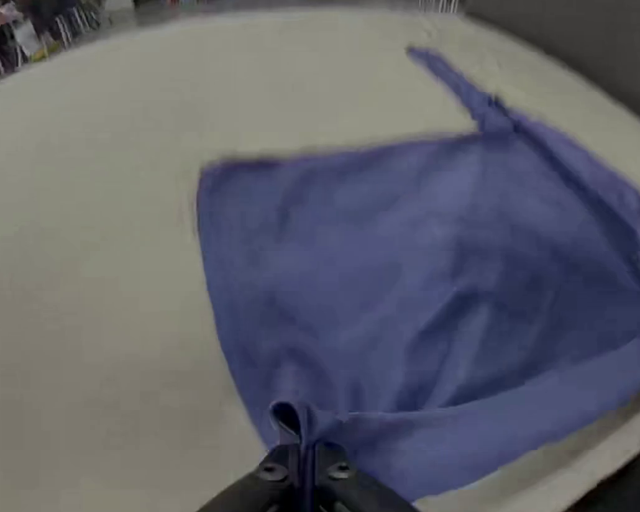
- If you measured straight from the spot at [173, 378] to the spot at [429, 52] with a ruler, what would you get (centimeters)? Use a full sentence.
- In the real scene, the spot at [173, 378] and the spot at [429, 52] are separated by 85.3 cm, point to point.
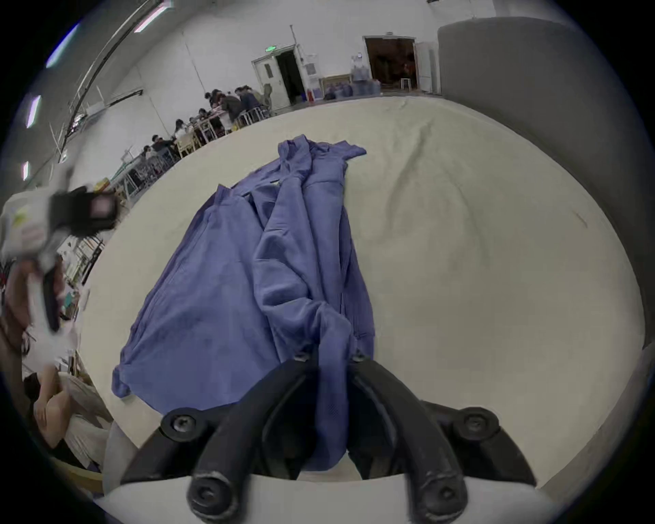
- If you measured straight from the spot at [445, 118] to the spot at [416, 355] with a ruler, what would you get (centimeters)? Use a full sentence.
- In the real scene, the spot at [445, 118] and the spot at [416, 355] are separated by 71.5 cm, point to point.
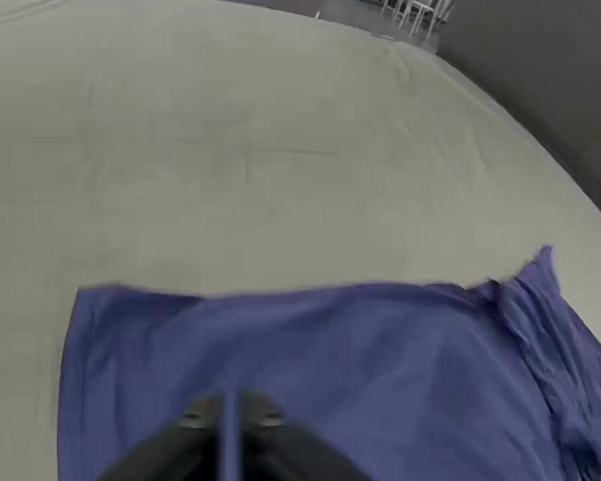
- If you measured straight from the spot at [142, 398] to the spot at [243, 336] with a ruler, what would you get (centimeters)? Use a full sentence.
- In the real scene, the spot at [142, 398] and the spot at [243, 336] are separated by 8.7 cm, point to point.
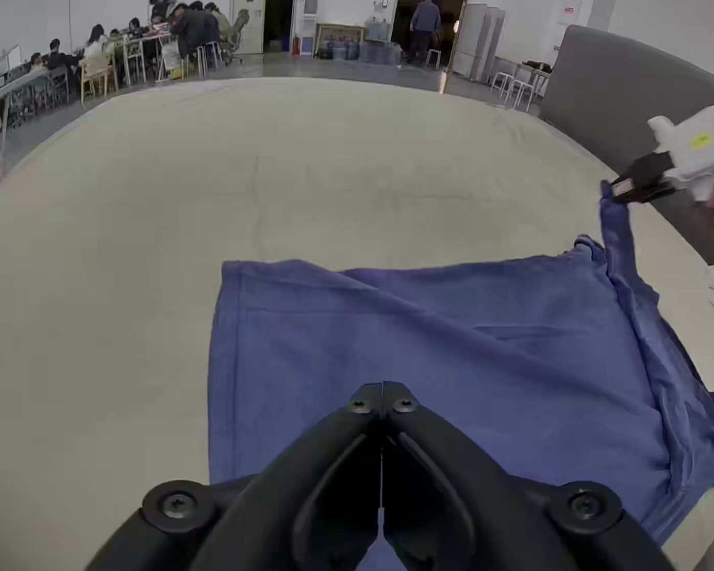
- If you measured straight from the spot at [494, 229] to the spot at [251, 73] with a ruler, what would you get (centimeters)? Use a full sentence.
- In the real scene, the spot at [494, 229] and the spot at [251, 73] are separated by 450.0 cm, point to point.
